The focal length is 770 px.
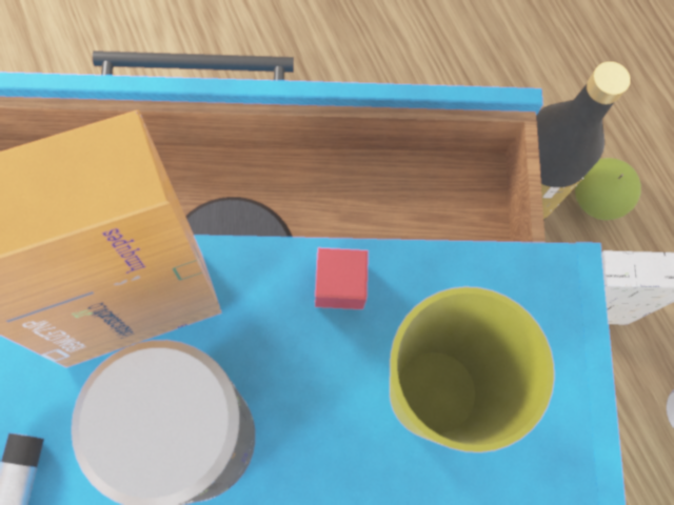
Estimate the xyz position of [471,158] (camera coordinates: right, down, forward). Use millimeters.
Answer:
(98, -69, 559)

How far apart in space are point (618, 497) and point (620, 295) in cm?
36.6

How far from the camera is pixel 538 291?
1.477 feet

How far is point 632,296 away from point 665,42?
422 mm

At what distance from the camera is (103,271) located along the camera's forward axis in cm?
30.5

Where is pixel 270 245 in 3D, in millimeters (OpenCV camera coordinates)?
(-39, -4, 451)

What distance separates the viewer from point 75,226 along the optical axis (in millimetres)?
261

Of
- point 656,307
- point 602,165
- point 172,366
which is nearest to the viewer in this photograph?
point 172,366

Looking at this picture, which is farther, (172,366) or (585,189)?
(585,189)

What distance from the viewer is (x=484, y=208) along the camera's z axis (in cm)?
54.8

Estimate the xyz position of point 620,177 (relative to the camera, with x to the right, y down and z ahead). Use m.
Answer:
(0.318, -0.084, 0.858)

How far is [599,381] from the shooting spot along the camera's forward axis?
0.436 m

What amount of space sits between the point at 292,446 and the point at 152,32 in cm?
70.3

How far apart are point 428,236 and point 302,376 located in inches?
6.32

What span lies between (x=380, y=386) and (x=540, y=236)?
14.9 cm

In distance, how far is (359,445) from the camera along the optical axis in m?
0.420

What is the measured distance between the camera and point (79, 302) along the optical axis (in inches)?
12.97

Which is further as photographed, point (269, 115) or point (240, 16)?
point (240, 16)

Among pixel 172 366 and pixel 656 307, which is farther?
pixel 656 307

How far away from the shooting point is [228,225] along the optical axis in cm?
50.0

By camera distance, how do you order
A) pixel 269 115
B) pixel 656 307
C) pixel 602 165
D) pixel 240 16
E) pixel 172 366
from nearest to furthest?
pixel 172 366
pixel 269 115
pixel 656 307
pixel 602 165
pixel 240 16

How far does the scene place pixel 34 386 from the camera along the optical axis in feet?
1.384

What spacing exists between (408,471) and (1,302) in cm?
23.1
